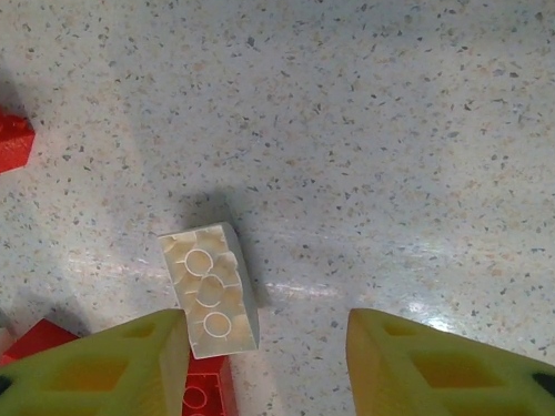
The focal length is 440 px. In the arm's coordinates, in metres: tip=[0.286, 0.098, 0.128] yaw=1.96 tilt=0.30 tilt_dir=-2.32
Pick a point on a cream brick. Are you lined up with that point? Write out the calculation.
Cream brick: at (212, 287)
Going straight down, the gripper lands at: (298, 197)
Error right in the picture ~ -0.038 m
Error up in the picture ~ -0.038 m
Picture right, in the arm's axes = (cos(yaw), sin(yaw)) = (cos(1.96), sin(1.96)) = (-0.379, 0.925)
Picture up, in the arm's axes = (-sin(yaw), cos(yaw)) = (-0.925, -0.379)
Move = error right * picture right + error up * picture up = -0.038 * (-0.379, 0.925) + (-0.038) * (-0.925, -0.379) = (0.050, -0.021) m
New position = tip + move = (0.286, 0.098) + (0.050, -0.021) = (0.336, 0.077) m
Length of the move = sqrt(0.050**2 + (-0.021)**2) = 0.054 m
Lined up (within 0.02 m)? 0.054 >= 0.02, so no
